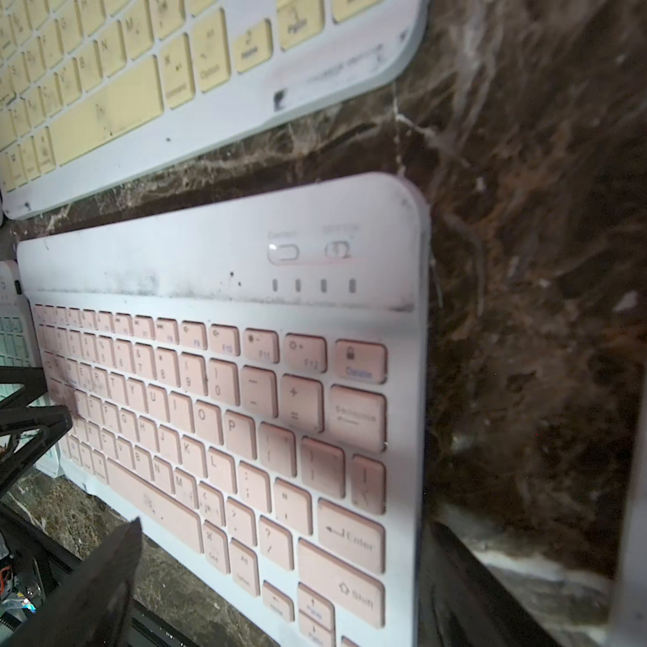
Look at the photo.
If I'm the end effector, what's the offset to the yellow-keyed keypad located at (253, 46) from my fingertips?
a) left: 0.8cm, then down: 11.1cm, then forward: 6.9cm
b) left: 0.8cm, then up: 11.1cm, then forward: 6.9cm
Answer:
b)
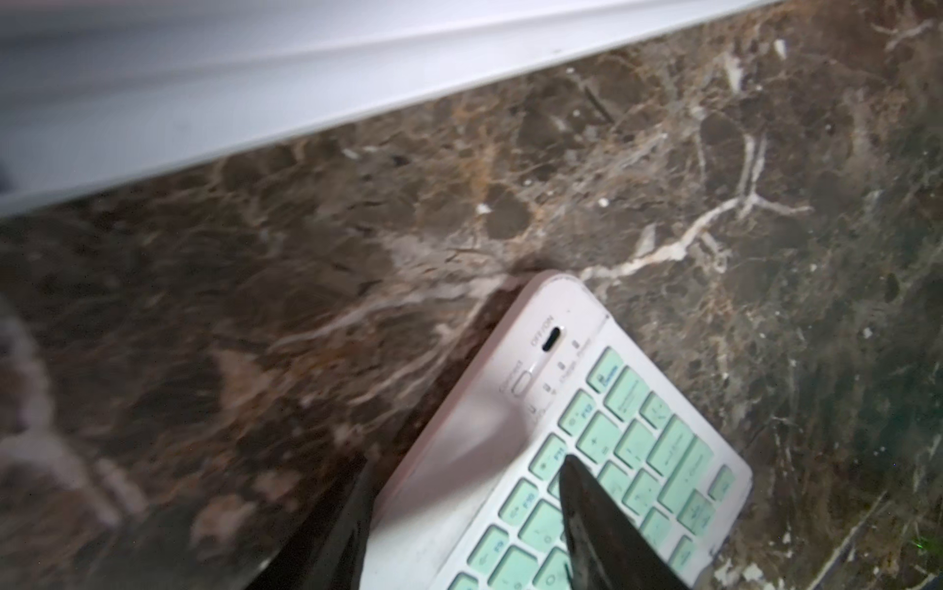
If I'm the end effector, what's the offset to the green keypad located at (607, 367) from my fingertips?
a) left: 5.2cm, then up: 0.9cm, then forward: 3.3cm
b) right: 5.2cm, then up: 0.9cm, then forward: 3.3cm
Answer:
b)
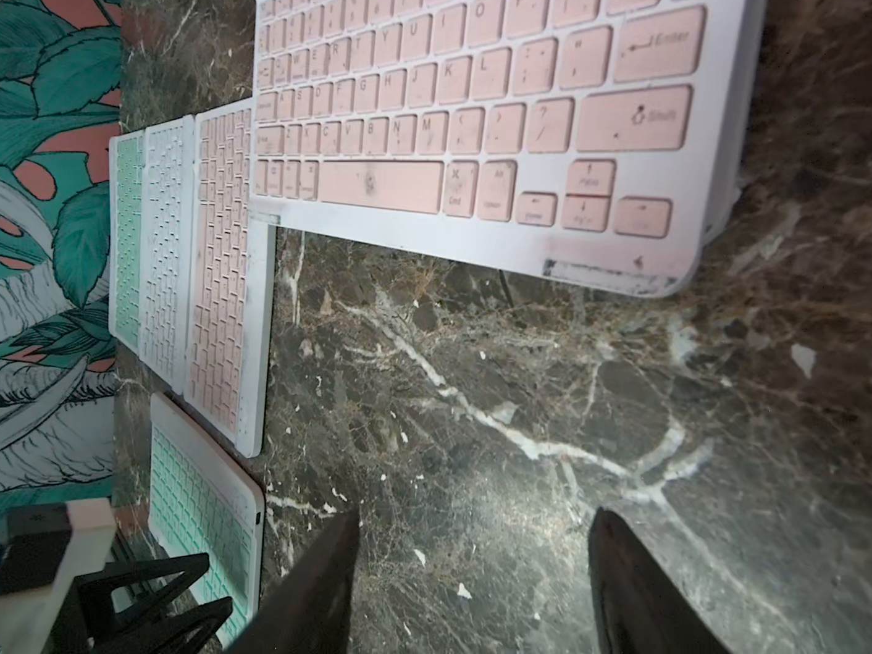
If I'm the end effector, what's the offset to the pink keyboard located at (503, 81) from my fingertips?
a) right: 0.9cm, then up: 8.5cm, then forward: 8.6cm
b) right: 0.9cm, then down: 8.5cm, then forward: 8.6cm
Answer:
a)
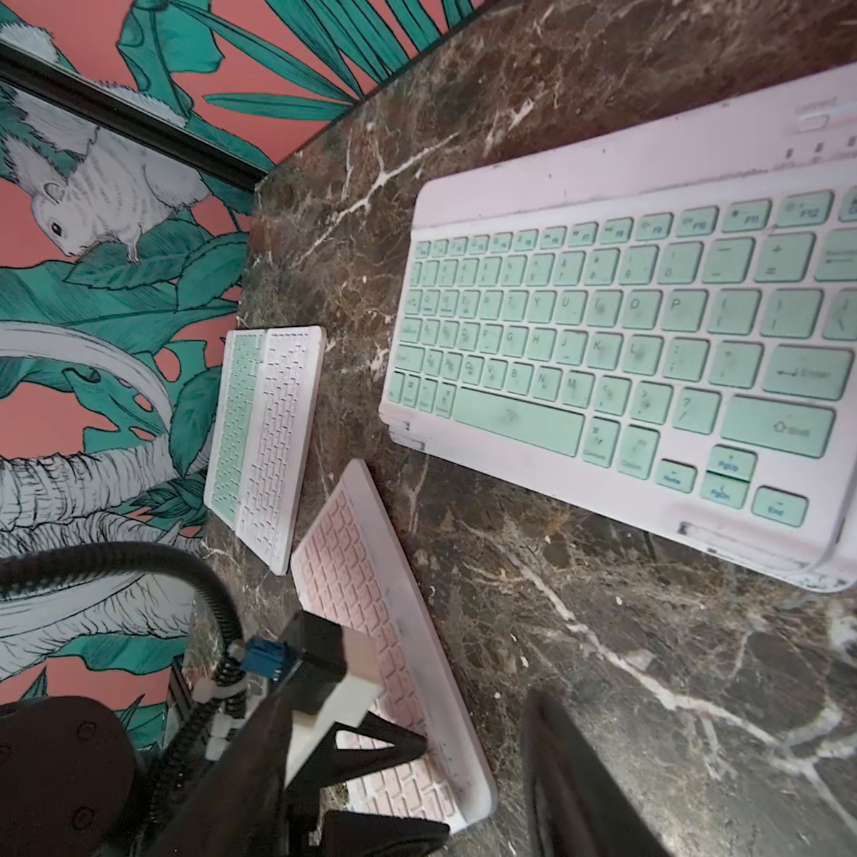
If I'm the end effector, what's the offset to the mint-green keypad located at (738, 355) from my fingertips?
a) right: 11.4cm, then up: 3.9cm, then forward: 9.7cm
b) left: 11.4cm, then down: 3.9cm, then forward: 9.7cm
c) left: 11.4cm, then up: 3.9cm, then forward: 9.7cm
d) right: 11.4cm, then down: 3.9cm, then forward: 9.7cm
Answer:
a)
